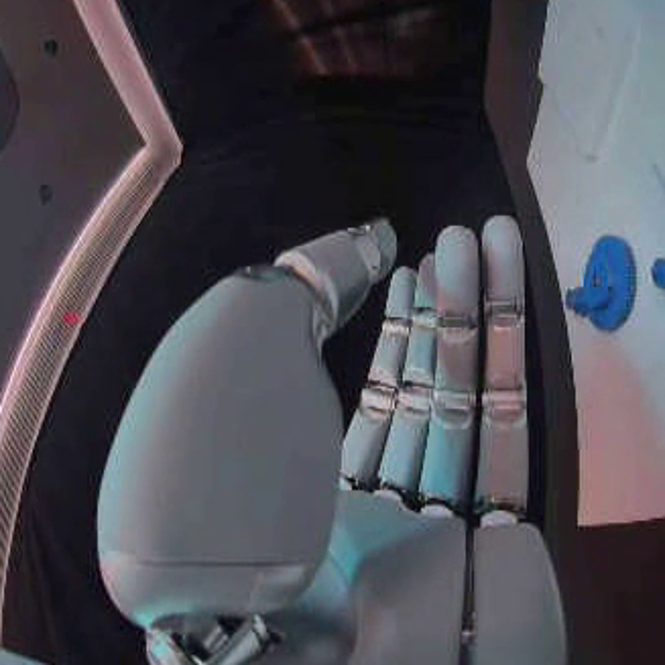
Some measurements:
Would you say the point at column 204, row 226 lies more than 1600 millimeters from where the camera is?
no
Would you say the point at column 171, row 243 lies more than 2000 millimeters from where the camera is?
no
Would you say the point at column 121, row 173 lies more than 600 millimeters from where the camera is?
yes
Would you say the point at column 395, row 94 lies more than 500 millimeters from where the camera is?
yes
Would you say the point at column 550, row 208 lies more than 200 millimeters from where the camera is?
yes
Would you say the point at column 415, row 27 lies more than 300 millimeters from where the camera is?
yes
